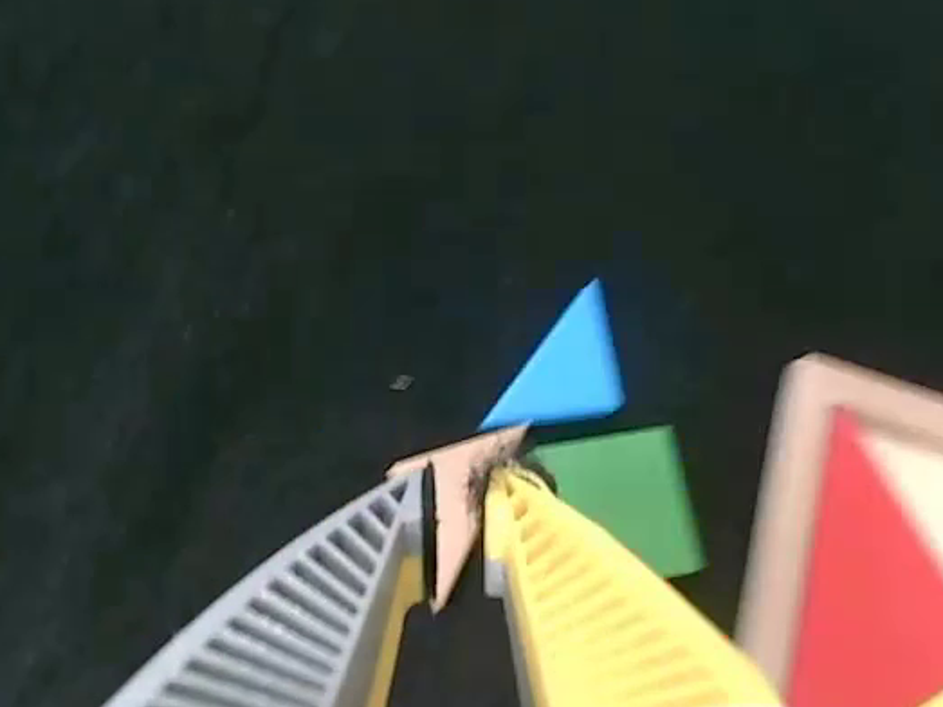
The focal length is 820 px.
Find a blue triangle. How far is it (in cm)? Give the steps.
Location: (561, 370)
Edge pixels: (533, 350), (614, 410)
Span in pixels = √((614 - 533)² + (410 - 350)²) = 101 px
Actual span ≈ 2.5 cm
Distance from the camera = focal length × actual span / span in pixels = 820 × 2.5 / 101 = 20.3 cm
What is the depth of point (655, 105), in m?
0.230
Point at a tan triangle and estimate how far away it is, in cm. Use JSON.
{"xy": [451, 523], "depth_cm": 18.9}
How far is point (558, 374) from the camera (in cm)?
19.9
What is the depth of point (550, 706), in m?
0.085
